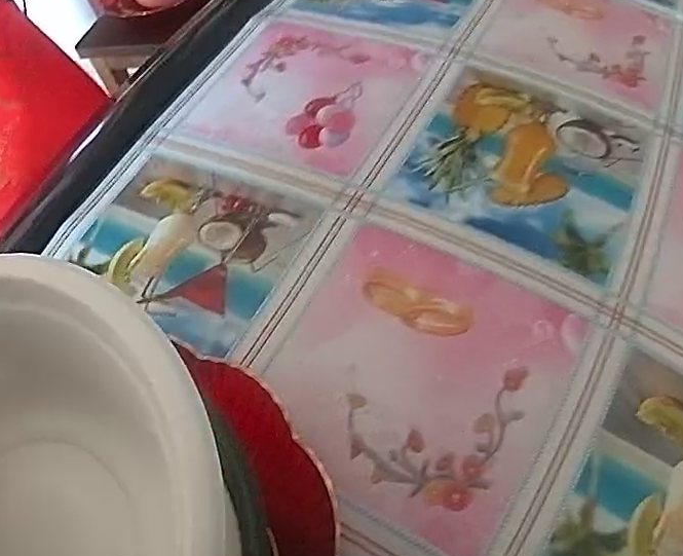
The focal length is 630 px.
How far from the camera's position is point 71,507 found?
151 mm

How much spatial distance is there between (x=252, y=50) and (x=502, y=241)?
22.5 cm

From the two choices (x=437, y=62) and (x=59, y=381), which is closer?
(x=59, y=381)

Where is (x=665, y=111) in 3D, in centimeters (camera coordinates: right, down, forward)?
(20.9, -11.3, 35.8)

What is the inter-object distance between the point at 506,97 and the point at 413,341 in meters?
0.179

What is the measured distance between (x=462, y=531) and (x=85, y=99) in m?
0.655

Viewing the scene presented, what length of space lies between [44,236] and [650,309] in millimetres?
333

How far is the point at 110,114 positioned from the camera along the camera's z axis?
0.399 meters

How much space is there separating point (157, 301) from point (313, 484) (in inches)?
5.81

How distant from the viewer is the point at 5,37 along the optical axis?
0.542 metres

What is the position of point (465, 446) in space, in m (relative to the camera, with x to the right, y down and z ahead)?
(0.053, 0.067, 0.254)

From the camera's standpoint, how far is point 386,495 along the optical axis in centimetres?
24.5

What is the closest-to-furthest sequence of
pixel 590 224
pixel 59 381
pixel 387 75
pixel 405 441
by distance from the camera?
1. pixel 59 381
2. pixel 405 441
3. pixel 590 224
4. pixel 387 75

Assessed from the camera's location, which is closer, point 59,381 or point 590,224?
point 59,381

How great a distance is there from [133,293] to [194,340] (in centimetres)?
4.8

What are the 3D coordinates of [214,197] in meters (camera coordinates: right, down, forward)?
(-0.069, -0.045, 0.346)

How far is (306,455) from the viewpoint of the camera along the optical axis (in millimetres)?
210

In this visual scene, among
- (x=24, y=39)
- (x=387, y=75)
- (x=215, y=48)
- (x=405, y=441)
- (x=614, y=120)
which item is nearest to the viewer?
(x=405, y=441)

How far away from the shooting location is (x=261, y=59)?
1.363 feet

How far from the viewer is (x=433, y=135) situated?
0.356 m

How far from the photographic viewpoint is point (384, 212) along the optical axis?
0.325 metres

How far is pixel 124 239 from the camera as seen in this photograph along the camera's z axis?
337 mm

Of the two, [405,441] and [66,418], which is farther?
[405,441]
